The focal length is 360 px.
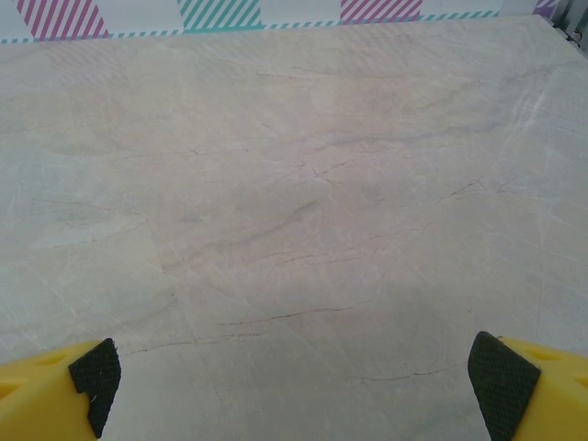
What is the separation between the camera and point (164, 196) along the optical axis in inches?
8.93

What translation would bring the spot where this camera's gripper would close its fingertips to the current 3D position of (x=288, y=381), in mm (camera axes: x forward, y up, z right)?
(61, -33, -2)

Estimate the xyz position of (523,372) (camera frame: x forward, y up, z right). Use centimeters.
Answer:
(7.3, -3.1, 4.8)

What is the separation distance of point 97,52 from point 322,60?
22.4 cm

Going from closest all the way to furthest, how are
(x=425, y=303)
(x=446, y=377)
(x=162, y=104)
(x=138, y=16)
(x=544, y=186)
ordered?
(x=446, y=377) < (x=425, y=303) < (x=544, y=186) < (x=162, y=104) < (x=138, y=16)

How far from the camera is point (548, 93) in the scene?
27.8cm

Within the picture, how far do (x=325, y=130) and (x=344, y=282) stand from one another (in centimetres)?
12.5

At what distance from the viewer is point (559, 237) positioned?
0.19 metres

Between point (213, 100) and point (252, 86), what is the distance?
35 mm

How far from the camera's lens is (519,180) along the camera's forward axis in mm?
221

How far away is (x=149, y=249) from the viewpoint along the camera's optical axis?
201 millimetres

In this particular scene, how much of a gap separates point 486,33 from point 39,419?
42.7 cm

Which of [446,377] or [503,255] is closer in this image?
[446,377]

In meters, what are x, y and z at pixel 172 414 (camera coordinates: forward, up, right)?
(0.147, -0.079, -0.048)

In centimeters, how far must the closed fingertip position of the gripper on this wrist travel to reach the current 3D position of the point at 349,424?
7.1

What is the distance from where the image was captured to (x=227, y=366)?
15.9cm

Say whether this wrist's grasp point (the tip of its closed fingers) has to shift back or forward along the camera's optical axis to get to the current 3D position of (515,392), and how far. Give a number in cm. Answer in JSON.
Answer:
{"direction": "back", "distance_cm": 1.7}

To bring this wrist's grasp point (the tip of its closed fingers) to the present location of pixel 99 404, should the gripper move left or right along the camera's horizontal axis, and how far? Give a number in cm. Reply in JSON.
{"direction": "left", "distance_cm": 4.7}

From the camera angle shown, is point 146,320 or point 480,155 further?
point 480,155

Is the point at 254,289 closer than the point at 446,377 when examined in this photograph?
No

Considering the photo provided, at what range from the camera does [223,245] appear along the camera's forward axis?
0.20 meters

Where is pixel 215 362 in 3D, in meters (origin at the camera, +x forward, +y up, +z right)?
(0.160, -0.063, -0.033)

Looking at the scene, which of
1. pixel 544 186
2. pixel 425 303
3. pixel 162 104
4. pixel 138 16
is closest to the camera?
pixel 425 303

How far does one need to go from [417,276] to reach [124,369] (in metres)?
0.15

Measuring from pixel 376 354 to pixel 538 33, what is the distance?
358 millimetres

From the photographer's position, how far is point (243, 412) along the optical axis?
0.480ft

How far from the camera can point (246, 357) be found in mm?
161
